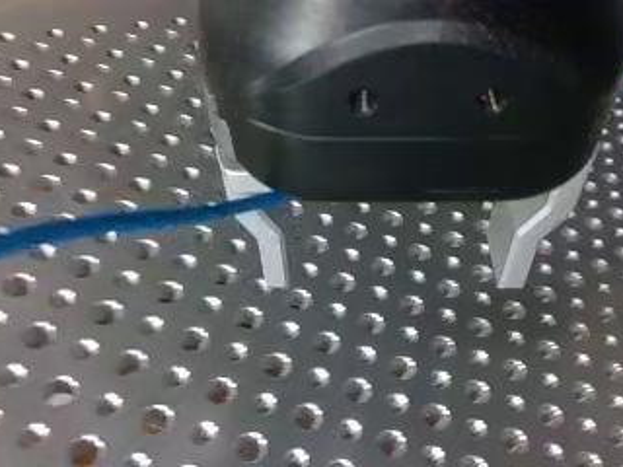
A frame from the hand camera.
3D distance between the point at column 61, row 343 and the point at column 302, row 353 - 7.4 centimeters.
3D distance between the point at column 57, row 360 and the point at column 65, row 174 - 7.7 centimeters.
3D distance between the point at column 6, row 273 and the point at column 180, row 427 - 7.5 centimeters.
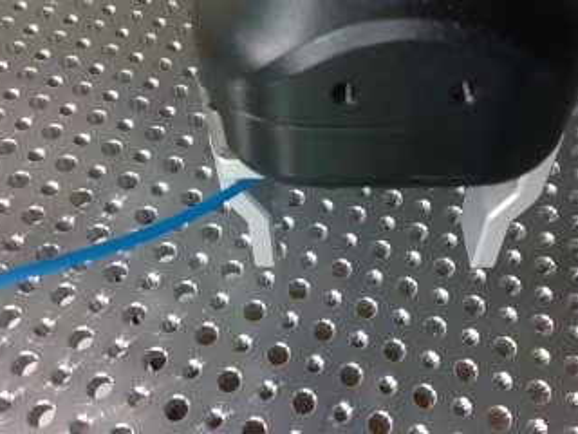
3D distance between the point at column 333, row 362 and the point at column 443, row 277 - 6.0 centimeters.
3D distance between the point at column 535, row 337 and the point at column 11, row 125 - 24.5 centimeters.
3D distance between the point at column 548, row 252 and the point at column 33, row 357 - 21.1 centimeters.
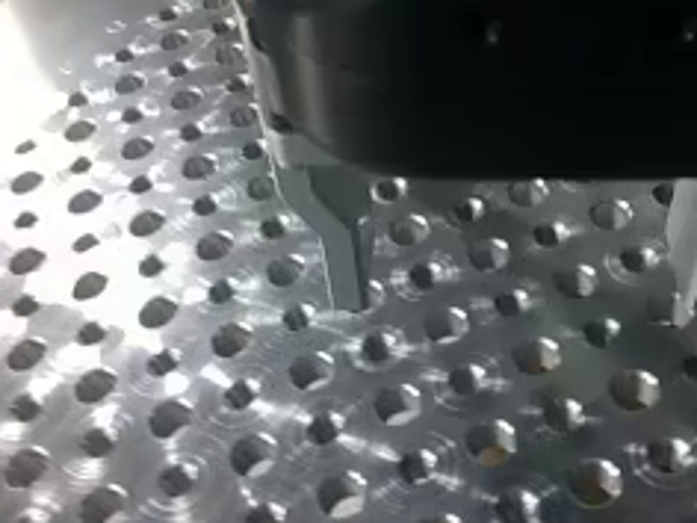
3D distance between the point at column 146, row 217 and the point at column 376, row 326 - 7.0 centimeters.
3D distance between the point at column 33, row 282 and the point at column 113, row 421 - 4.8 centimeters.
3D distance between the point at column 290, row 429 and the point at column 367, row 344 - 2.3 centimeters.
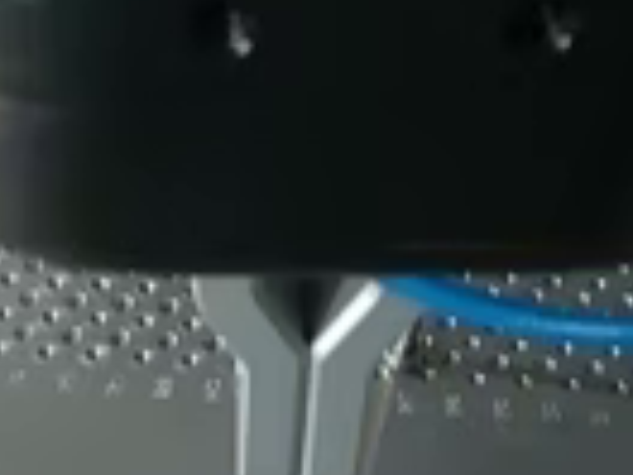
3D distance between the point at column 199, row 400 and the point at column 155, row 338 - 3.8 centimeters.
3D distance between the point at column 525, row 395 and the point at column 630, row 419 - 4.3 centimeters.
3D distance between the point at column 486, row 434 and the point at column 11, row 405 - 19.2 centimeters.
